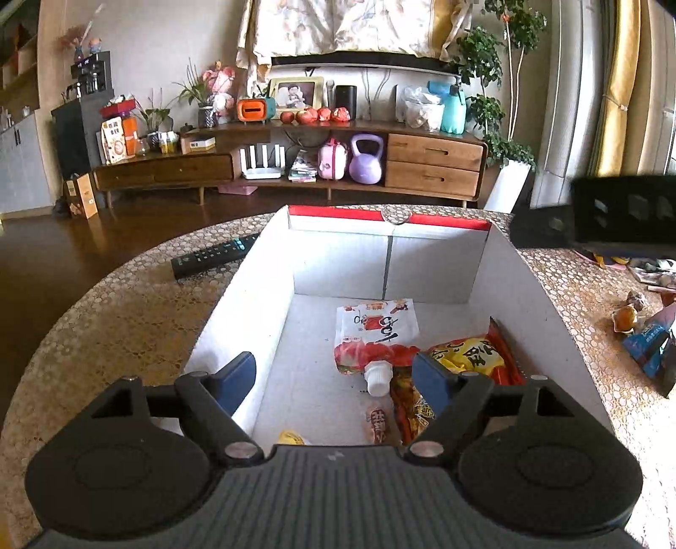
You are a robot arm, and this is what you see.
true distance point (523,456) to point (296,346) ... 25 cm
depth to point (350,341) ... 24 cm
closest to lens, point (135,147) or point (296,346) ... Point (296,346)
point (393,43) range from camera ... 124 cm
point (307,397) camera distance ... 24 cm
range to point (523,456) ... 5 cm
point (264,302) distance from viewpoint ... 24 cm
